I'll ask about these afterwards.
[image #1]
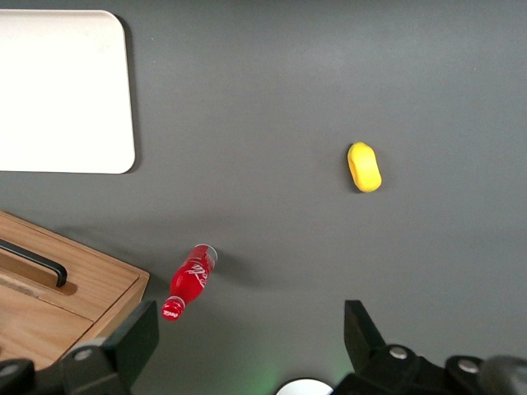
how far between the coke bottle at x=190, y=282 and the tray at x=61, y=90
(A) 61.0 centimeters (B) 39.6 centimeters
B

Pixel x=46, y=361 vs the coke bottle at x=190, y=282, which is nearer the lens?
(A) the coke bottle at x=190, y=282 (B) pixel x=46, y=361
B

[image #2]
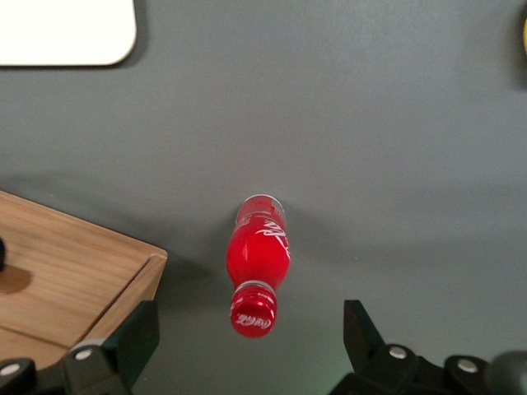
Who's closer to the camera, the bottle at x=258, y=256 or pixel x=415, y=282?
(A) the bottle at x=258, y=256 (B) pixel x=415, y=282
A

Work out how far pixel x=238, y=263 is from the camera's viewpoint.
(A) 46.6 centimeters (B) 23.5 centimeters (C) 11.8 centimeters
B

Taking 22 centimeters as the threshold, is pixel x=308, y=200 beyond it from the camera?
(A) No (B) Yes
B

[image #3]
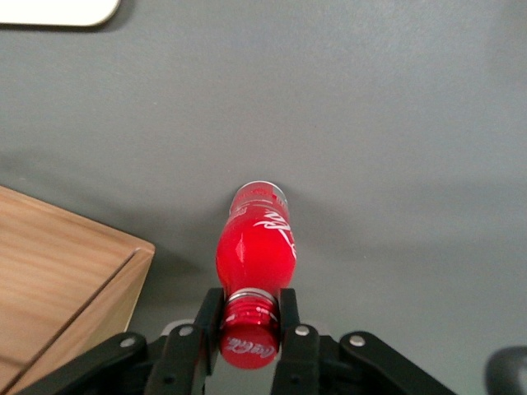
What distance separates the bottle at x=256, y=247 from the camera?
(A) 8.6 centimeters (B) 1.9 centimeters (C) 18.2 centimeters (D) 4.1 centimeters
C

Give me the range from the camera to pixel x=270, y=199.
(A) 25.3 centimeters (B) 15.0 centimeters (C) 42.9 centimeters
A

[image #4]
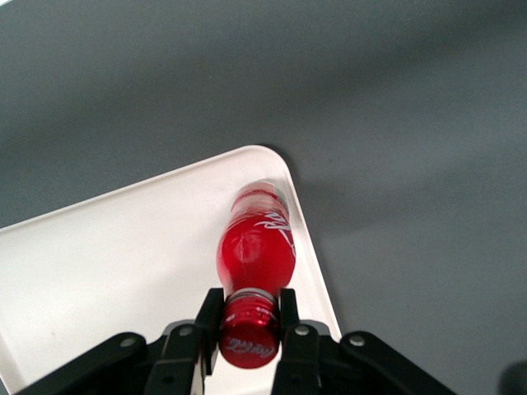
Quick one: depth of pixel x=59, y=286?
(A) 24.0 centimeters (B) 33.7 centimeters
B

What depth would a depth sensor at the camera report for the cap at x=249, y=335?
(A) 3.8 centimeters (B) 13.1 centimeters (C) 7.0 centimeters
B

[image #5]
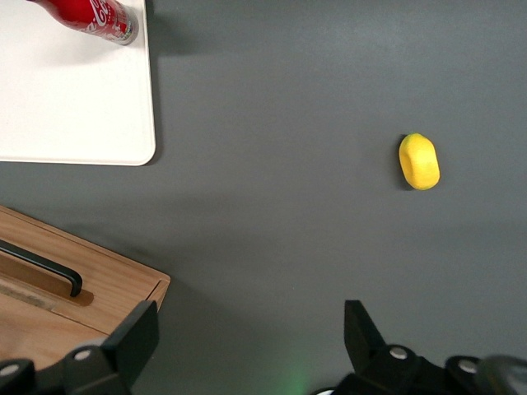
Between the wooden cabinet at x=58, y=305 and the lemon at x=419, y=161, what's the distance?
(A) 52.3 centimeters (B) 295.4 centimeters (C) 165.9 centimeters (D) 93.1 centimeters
A

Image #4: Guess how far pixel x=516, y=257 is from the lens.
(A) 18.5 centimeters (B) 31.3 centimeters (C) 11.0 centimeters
B

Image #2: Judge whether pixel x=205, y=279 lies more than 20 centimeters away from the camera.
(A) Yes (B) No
A

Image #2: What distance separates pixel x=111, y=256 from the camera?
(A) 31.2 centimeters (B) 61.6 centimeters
A

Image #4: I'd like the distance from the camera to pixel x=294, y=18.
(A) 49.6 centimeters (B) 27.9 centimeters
B

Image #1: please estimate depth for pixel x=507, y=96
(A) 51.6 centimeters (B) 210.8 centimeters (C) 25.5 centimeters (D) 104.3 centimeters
A

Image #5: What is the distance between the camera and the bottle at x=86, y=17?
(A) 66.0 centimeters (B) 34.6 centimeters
B

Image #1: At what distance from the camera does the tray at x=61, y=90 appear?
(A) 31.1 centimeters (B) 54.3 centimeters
B

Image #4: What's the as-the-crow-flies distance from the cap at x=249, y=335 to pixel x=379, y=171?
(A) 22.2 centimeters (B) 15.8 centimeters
A

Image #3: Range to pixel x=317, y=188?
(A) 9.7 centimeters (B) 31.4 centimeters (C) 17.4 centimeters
B

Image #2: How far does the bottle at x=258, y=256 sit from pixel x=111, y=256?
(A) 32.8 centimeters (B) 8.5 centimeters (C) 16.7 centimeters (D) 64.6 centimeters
C

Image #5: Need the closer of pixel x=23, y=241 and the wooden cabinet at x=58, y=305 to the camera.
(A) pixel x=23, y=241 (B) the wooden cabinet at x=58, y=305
B

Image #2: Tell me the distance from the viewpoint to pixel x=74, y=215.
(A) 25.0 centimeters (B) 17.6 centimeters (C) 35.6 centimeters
C

